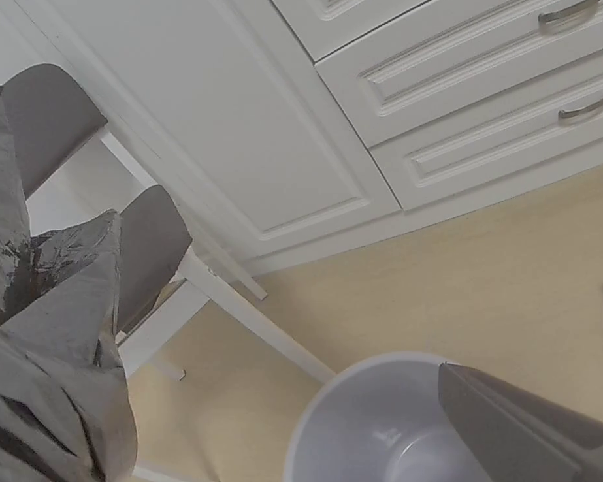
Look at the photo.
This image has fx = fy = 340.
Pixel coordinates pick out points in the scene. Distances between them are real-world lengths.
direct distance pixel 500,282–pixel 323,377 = 360 millimetres
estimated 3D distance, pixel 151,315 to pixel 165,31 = 458 millimetres
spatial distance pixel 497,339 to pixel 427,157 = 343 millimetres
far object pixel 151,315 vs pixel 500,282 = Pixel 500,282
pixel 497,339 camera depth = 518 millimetres
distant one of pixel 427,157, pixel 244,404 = Pixel 244,404
